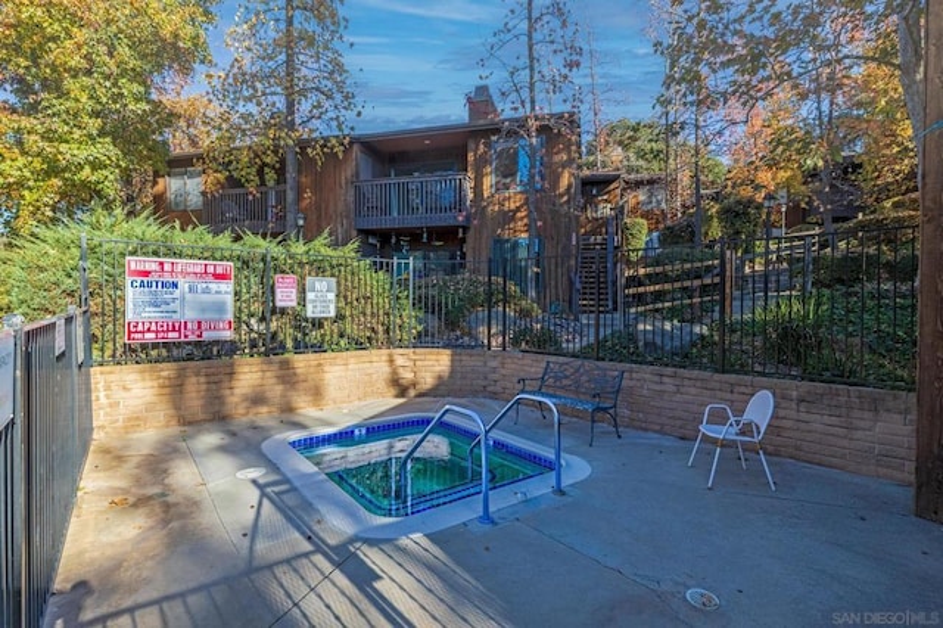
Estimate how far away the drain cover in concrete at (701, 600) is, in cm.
295.3
